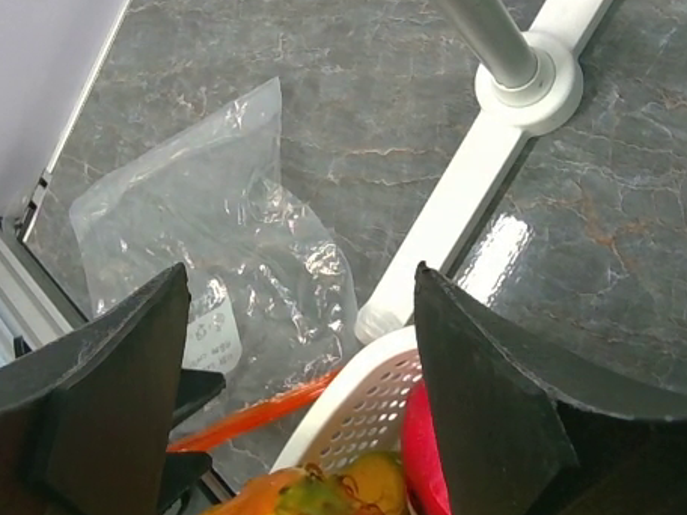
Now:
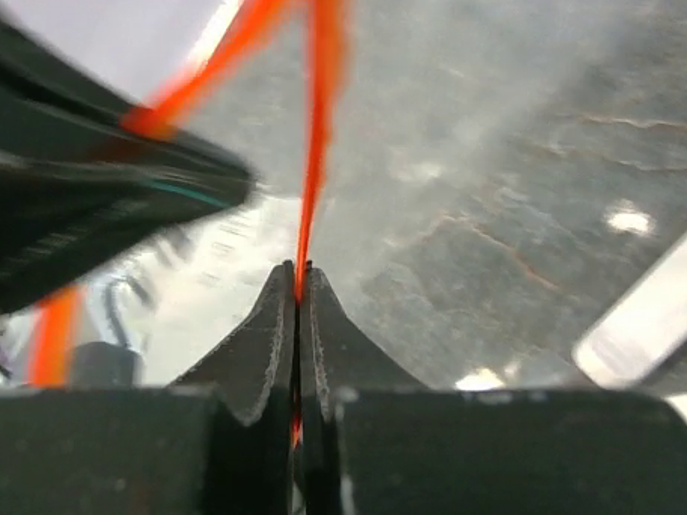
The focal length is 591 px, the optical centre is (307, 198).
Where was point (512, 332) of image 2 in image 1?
[320, 323]
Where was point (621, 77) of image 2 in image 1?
[367, 119]
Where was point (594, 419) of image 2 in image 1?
on the gripper
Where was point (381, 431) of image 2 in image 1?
on the gripper
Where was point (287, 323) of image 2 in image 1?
on the gripper
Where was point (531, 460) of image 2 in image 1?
on the gripper
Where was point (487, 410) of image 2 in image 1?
on the gripper
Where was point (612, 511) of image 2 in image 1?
on the gripper
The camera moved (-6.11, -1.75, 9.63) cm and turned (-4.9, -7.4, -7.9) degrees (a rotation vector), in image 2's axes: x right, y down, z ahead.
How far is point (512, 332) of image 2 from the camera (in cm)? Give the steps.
Same point in image 1: (320, 323)
Lens distortion: small
Without the rotation = (320, 323) rotated by (4.9, 7.4, 7.9) degrees = (382, 278)
Parallax in x = 382 − 512 = -130 px
Pixels from centre = 382 − 307 = 75 px
Depth = (focal length × move right − pixels from centre × move ahead) / parallax = (591 × (-6.11) − 75 × 9.63) / (-130) = (-3611.01 − 722.25) / (-130) = -4333.26 / (-130) = 33.3 cm
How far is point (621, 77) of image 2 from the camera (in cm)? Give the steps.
Same point in image 1: (367, 119)
Lens distortion: small
Without the rotation = (367, 119) rotated by (4.9, 7.4, 7.9) degrees = (461, 79)
Parallax in x = 461 − 621 = -160 px
Pixels from centre = 461 − 307 = 154 px
Depth = (focal length × move right − pixels from centre × move ahead) / parallax = (591 × (-6.11) − 154 × 9.63) / (-160) = (-3611.01 − 1483.02) / (-160) = -5094.03 / (-160) = 31.8 cm
